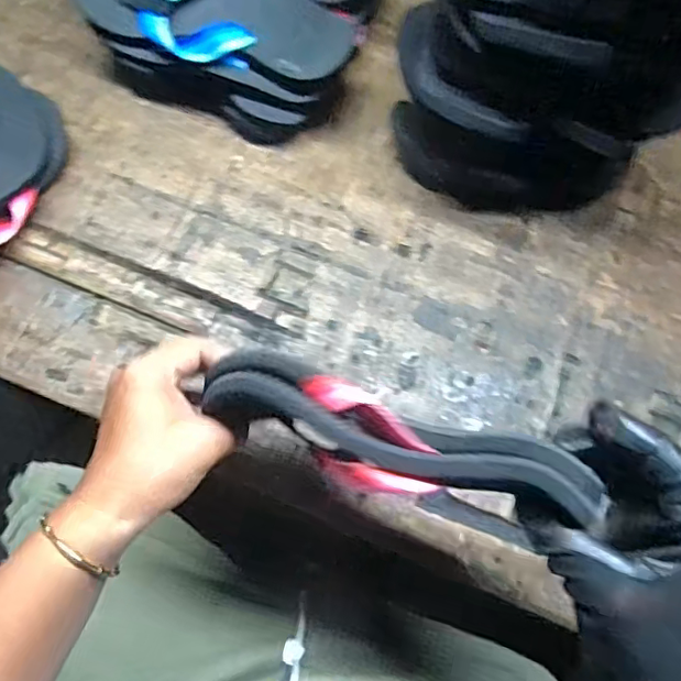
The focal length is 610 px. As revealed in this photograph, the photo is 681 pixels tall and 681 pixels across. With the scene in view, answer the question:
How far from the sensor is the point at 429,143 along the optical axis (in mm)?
587

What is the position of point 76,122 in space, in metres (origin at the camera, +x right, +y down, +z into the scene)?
(-0.249, -0.204, 0.585)

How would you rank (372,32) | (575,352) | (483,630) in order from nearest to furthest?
(483,630) → (575,352) → (372,32)

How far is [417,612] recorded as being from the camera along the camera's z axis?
0.53 meters

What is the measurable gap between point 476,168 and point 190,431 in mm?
367

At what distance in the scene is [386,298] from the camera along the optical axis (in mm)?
565

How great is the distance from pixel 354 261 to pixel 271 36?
207 mm

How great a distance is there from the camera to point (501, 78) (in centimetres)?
51.4

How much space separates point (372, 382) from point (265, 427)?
100 mm

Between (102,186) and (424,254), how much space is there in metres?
0.30

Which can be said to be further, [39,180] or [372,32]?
[372,32]

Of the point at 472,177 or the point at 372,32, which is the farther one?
the point at 372,32

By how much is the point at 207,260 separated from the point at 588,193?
36.3cm

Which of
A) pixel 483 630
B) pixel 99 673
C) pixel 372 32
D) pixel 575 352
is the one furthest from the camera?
pixel 372 32

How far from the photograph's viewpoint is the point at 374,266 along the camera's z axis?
0.57 metres

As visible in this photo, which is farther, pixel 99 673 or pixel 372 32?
pixel 372 32

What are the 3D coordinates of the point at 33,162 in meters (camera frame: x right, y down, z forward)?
(-0.270, -0.156, 0.542)

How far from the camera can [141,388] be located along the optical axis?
364 mm

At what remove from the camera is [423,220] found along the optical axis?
0.59m

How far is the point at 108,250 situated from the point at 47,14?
28.8 centimetres

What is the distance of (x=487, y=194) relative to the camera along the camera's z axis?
594 millimetres

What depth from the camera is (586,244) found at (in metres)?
0.60

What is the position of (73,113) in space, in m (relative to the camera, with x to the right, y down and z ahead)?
(-0.253, -0.212, 0.587)
